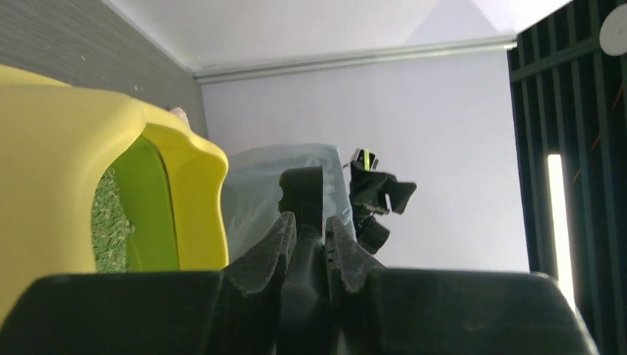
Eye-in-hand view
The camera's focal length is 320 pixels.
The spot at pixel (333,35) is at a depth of 77.7 cm.
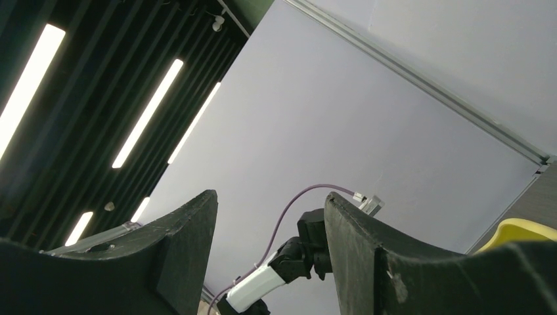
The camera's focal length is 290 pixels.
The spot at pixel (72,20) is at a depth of 154.8 cm.
